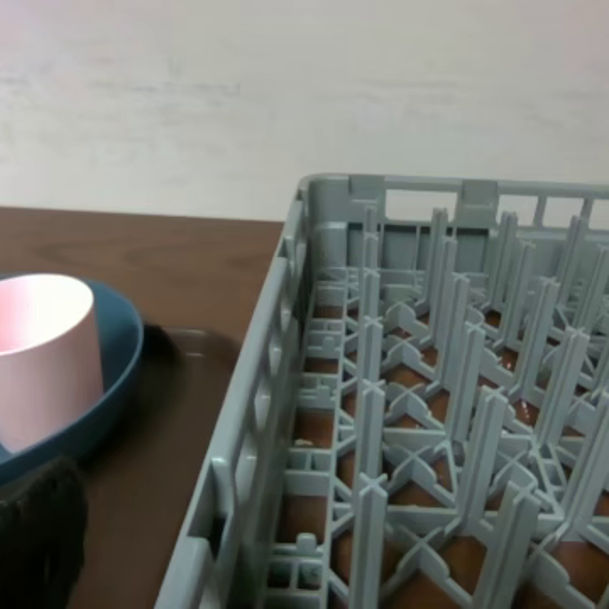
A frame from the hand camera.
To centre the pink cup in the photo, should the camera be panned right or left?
left
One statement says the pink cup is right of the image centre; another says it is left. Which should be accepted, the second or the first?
the second
